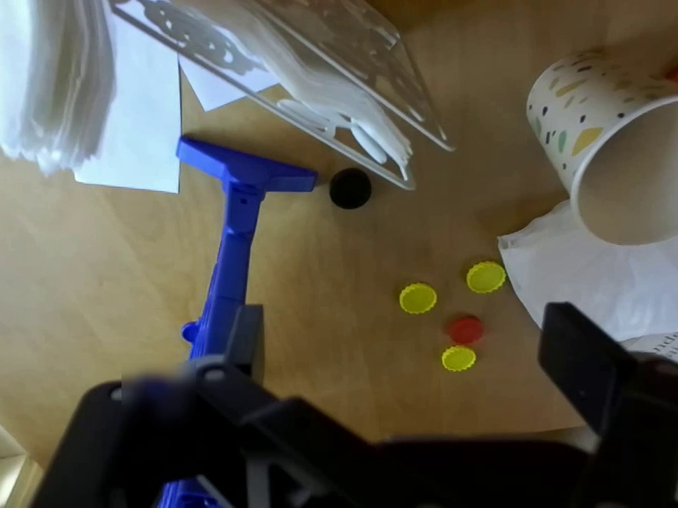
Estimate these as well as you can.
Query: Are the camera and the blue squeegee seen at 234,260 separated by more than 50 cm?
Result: nope
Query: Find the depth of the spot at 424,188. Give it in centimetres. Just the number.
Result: 40.1
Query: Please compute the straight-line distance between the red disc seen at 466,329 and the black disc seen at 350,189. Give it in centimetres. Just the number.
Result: 19.4
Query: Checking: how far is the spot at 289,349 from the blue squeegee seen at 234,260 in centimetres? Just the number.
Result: 22.8
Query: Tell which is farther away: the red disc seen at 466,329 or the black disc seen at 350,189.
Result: red disc
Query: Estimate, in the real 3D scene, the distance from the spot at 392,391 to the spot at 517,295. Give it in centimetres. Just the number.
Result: 16.9
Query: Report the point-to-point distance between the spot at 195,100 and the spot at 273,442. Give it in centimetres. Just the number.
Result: 30.1
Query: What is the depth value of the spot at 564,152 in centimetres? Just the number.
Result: 29.8
